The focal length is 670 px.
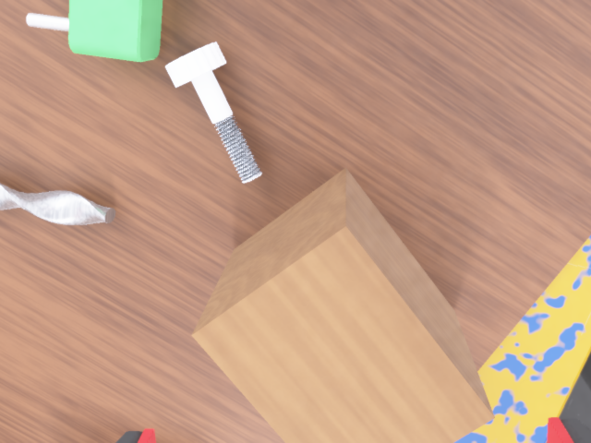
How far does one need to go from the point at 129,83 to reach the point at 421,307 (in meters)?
0.130

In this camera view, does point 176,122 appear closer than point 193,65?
No

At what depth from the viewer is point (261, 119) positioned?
0.785 ft

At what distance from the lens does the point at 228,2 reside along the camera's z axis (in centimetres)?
22.9

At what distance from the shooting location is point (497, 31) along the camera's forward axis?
225 millimetres

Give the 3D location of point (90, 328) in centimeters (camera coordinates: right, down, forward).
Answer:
(-8.2, 4.3, 26.8)

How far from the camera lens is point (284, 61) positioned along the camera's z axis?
0.233 m

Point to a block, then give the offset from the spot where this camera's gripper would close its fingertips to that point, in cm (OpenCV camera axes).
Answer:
(342,329), offset (0.0, -2.1, 2.5)

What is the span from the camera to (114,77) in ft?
0.783

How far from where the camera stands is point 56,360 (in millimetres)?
274

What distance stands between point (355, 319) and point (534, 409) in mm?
128

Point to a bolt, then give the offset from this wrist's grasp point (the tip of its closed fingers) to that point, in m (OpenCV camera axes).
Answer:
[215,103], offset (-0.040, -0.091, 0.070)

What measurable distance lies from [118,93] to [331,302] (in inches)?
4.61

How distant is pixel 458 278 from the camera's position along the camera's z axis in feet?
0.824

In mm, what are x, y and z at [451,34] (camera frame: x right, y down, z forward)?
(53, -64, 226)

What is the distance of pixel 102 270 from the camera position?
26.1 cm

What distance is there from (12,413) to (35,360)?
1.12 inches
